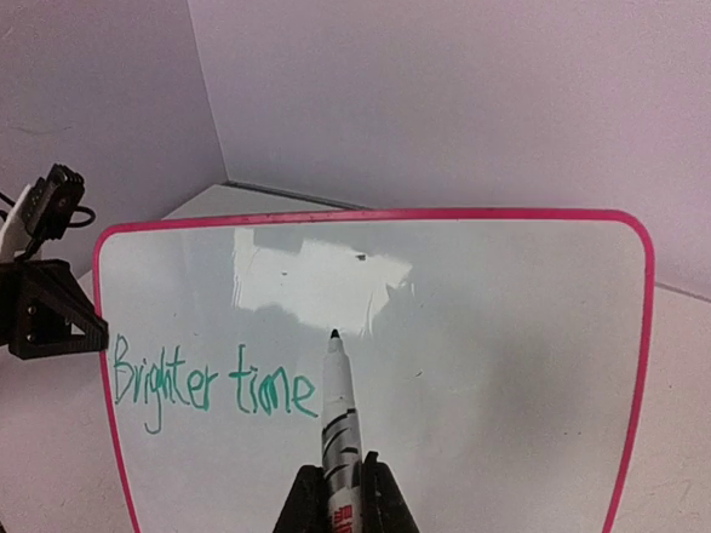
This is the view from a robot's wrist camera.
<question>Quick one: depth of the point at <44, 1>?</question>
<answer>45.7 centimeters.</answer>
<question>Estimate depth: the point at <181, 23>.</question>
<answer>71.1 centimeters.</answer>
<question>Need depth of the point at <632, 173> from the camera.</question>
<answer>48.1 centimeters.</answer>
<question>Distance between the point at <578, 493> and the point at <623, 75> please</question>
<answer>48.1 centimeters.</answer>
<question>What distance is the point at <208, 256> from the camera at?</question>
<answer>22.9 centimeters.</answer>
<question>Which is the more faraway one, the point at <578, 493> or the point at <348, 119>?</question>
<answer>The point at <348, 119>.</answer>
<question>Kindly provide the distance between the point at <208, 256> and the point at <348, 119>.</question>
<answer>52.4 centimeters.</answer>
